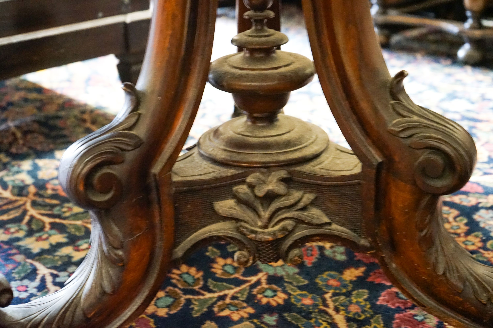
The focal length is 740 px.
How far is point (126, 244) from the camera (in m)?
0.834
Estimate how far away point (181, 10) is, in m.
0.819
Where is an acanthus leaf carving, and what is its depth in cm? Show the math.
Location: (99, 159)
Edges: (76, 202), (137, 93)
Apparent size = √((137 - 76)² + (202 - 93)²) = 125 px
Physical size ≈ 13.5 cm
Distance from the camera = focal length × physical size / apparent size = 740 × 13.5 / 125 = 79.9 cm
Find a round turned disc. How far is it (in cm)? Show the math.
Location: (264, 142)
Edges: (197, 144), (328, 139)
Apparent size = √((328 - 197)² + (144 - 139)²) = 131 px
Physical size ≈ 16.1 cm
Distance from the camera = focal length × physical size / apparent size = 740 × 16.1 / 131 = 90.9 cm
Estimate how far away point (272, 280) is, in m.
1.043
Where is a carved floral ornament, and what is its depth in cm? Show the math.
Location: (270, 207)
Edges: (214, 203), (326, 216)
Apparent size = √((326 - 214)² + (216 - 203)²) = 113 px
Physical size ≈ 13.5 cm
Distance from the camera = focal length × physical size / apparent size = 740 × 13.5 / 113 = 88.4 cm
